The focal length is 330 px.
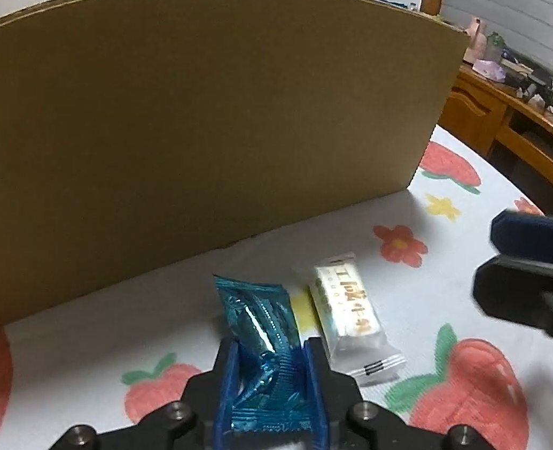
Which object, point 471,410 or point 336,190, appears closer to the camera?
point 471,410

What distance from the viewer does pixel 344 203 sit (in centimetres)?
19.6

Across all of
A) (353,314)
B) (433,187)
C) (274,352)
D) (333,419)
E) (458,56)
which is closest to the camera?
(333,419)

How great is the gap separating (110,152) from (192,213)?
0.049 metres

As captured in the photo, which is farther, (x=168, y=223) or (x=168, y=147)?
(x=168, y=223)

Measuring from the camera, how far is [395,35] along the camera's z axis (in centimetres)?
12.0

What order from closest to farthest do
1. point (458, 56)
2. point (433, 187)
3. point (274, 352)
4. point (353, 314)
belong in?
1. point (274, 352)
2. point (353, 314)
3. point (458, 56)
4. point (433, 187)

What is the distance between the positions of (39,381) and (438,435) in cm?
14.7

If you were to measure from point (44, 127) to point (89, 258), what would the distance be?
0.063 m

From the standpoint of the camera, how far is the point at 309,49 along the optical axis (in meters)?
0.108

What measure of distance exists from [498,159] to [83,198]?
144.0 centimetres

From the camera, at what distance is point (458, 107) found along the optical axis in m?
1.102

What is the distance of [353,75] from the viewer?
4.98 inches

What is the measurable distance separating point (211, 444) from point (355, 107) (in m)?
0.141

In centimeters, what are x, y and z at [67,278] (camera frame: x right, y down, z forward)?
(-9.1, 2.1, 12.0)

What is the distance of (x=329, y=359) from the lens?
0.121m

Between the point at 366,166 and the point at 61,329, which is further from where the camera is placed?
the point at 366,166

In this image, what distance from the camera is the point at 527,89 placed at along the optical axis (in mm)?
883

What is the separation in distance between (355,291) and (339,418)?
0.232 ft

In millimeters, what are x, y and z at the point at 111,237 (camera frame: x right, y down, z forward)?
(-66, 4, 121)

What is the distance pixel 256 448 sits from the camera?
0.097 meters

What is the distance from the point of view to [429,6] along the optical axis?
4.530 feet

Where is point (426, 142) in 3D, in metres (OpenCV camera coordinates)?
(0.097, -0.056, 0.194)
